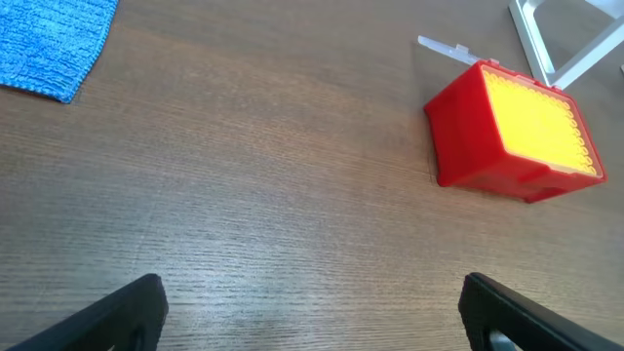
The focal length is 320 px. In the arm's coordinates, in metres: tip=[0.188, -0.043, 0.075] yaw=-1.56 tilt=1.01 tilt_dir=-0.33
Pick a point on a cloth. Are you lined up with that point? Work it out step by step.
Cloth: pixel (53, 29)
Where the gripper would land if it went straight down: (240, 306)
Offset right in the picture ≈ -0.126 m
Offset up in the picture ≈ 0.135 m
Picture right, in the arm's axes = (cos(yaw), sin(yaw)) = (cos(-1.56), sin(-1.56)) = (0.011, -1.000)
Picture up, in the arm's axes = (-sin(yaw), cos(yaw)) = (1.000, 0.011)
Move = offset right * picture right + offset up * picture up = -0.126 * (0.011, -1.000) + 0.135 * (1.000, 0.011) = (0.134, 0.127) m
Target = tip + move = (0.188, -0.043) + (0.134, 0.127) = (0.322, 0.084) m
Distance to move = sqrt(0.134^2 + 0.127^2) = 0.185 m
Lined up (within 0.02 m)? 0.185 >= 0.02, so no
